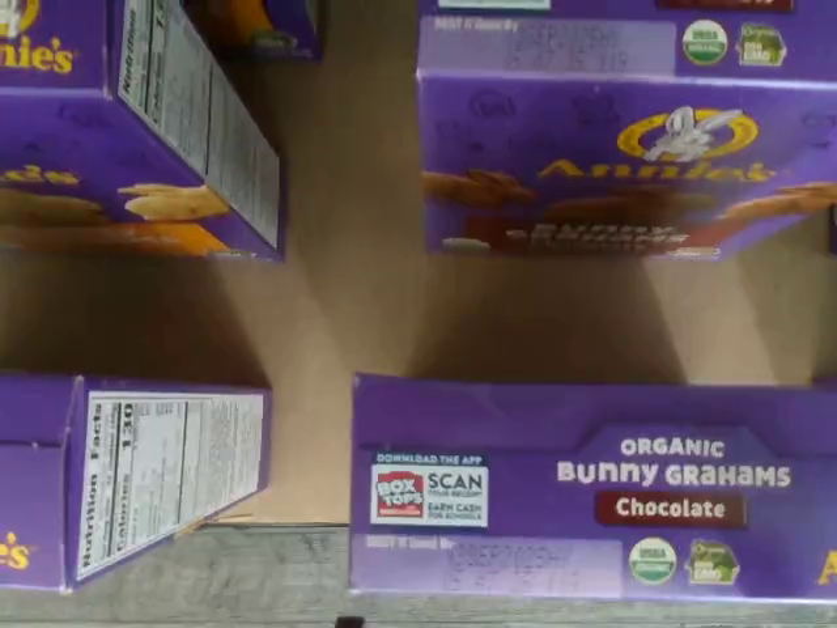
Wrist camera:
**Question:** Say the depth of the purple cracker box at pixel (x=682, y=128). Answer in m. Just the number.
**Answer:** 0.205

